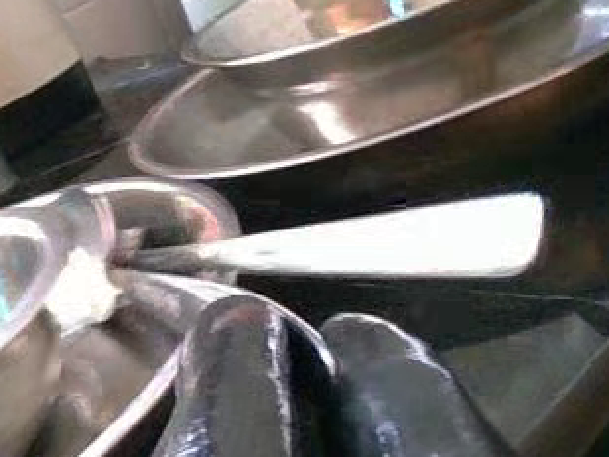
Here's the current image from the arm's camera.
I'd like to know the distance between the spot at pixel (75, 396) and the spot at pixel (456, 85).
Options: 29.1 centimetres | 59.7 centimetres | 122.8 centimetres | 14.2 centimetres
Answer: 14.2 centimetres
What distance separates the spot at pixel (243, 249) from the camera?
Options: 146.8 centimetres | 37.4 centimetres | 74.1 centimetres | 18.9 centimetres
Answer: 18.9 centimetres
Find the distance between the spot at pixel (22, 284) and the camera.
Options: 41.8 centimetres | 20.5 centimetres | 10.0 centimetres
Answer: 20.5 centimetres
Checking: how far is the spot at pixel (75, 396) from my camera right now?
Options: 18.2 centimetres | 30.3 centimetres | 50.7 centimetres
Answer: 18.2 centimetres
